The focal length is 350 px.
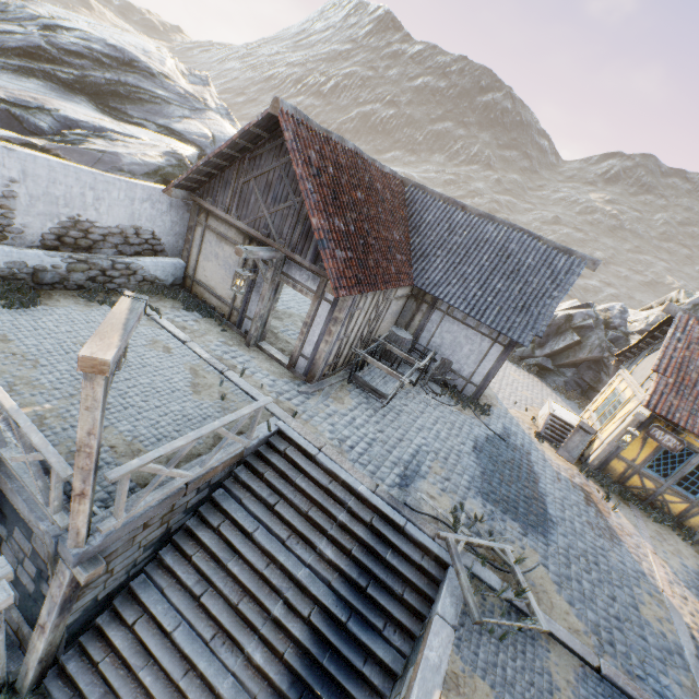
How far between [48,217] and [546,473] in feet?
50.1

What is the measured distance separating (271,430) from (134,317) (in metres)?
4.25

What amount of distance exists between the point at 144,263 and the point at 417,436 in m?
9.27

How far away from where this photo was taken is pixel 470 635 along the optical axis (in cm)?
557

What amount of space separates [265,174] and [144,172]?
644 centimetres

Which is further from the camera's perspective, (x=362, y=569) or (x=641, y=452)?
(x=641, y=452)

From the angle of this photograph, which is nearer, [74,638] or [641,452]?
[74,638]

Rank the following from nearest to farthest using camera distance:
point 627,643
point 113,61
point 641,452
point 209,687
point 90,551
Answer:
point 90,551
point 209,687
point 627,643
point 641,452
point 113,61

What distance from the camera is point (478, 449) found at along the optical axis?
1045 centimetres

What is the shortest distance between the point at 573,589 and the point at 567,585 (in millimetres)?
148

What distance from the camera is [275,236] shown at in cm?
893

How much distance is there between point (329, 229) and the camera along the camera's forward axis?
7.99 metres

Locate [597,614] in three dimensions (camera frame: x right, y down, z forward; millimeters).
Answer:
(4915, 5240, 6914)

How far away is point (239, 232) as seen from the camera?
9.82 m

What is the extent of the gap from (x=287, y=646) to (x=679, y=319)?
14.4 meters

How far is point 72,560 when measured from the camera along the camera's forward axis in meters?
4.43

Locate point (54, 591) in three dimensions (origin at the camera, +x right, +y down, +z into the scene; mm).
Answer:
(-4061, 3326, 4805)

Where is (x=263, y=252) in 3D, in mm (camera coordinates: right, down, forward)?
(-2058, -2321, 8391)

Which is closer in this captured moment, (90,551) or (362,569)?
(90,551)

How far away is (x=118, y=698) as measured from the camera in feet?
18.1

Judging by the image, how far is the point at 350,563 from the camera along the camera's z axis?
6566 mm

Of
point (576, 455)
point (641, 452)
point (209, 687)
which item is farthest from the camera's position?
point (576, 455)

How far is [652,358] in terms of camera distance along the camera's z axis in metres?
12.4
